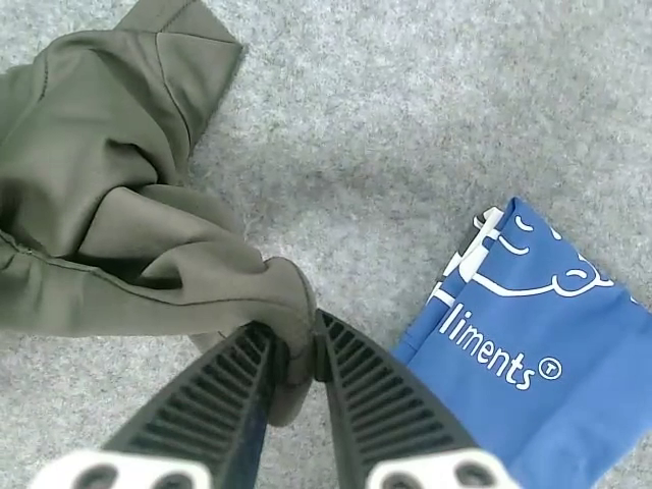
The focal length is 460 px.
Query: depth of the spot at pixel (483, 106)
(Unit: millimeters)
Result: The spot at pixel (483, 106) sits about 278 mm away.
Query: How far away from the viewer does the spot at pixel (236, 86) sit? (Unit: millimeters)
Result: Maybe 258 mm.
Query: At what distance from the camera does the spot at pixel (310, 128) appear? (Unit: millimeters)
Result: 266 mm from the camera.
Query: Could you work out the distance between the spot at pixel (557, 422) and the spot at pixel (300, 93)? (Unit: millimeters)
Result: Best guess: 239 mm.
